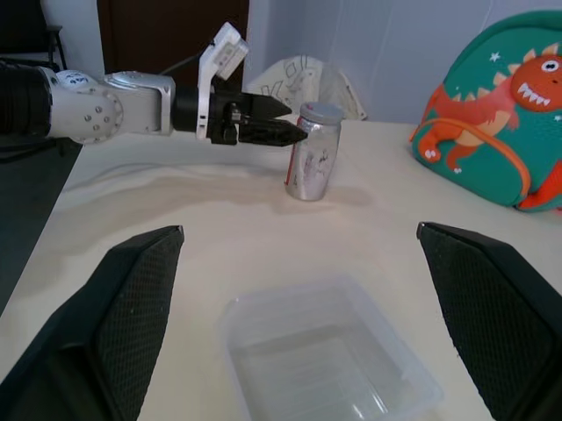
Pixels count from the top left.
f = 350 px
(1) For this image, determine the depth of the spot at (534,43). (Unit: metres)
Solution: About 0.488 m.
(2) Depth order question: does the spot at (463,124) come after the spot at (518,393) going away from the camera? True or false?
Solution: True
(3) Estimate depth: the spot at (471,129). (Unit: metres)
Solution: About 0.509 m.
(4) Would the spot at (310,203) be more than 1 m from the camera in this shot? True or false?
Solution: False
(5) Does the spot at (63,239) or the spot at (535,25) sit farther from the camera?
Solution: The spot at (535,25) is the more distant one.
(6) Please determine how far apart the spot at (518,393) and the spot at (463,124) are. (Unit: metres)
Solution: About 0.540 m, straight-line.
